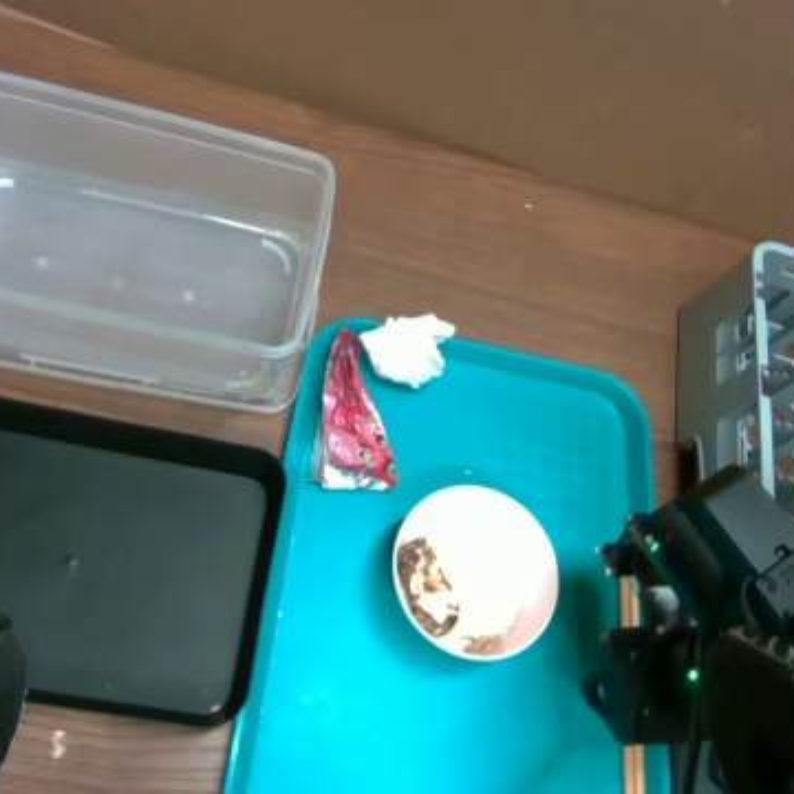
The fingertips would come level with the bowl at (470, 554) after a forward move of 0.353 metres.
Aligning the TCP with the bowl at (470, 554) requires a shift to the right.
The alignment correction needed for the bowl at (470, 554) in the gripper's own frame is 0.075 metres right and 0.262 metres down.
